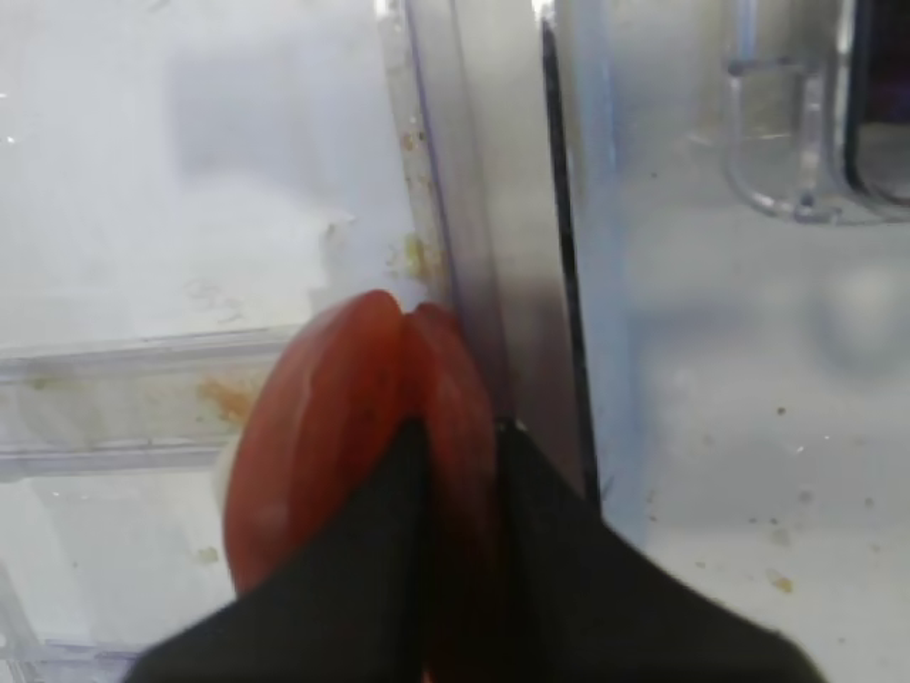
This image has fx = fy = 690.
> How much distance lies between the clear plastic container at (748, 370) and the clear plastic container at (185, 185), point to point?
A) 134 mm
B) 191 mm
A
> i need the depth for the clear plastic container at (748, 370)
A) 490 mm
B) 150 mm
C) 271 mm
B
